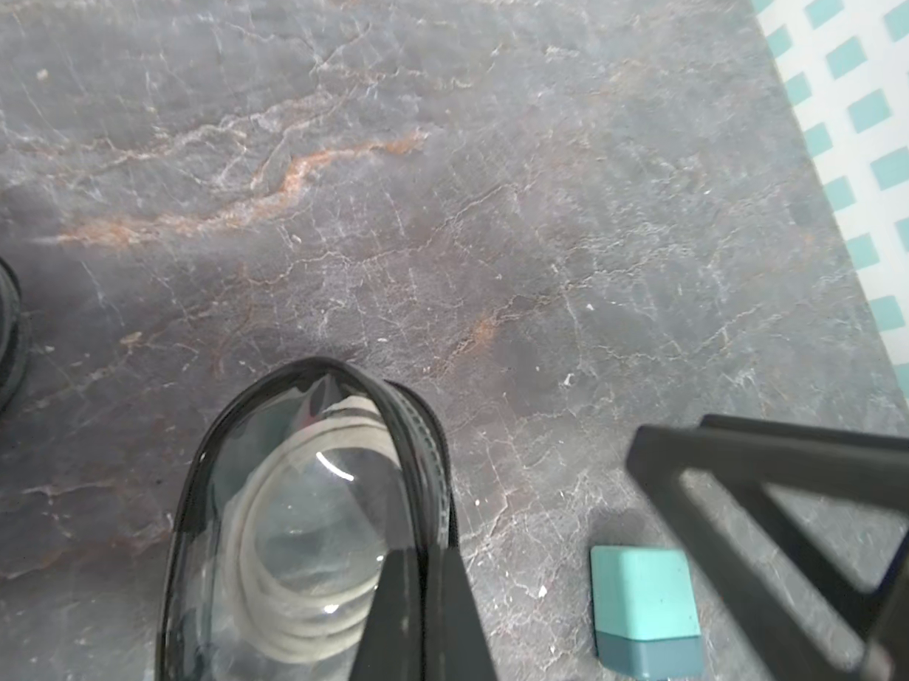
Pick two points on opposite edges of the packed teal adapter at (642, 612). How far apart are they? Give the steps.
Real size ~ 4.5 cm
Edges: (594, 615), (696, 609)
Size in the image = sqrt((696 - 594)**2 + (615 - 609)**2) = 102 px
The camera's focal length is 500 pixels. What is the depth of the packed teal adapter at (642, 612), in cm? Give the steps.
Distance = focal length * real size / size in the image = 500 * 4.5 / 102 = 22.1 cm
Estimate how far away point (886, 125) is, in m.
0.476
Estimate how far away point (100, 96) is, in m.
0.199
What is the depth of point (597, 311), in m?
0.289
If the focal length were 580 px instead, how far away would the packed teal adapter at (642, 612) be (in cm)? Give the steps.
Distance = focal length * real size / size in the image = 580 * 4.5 / 102 = 25.6 cm
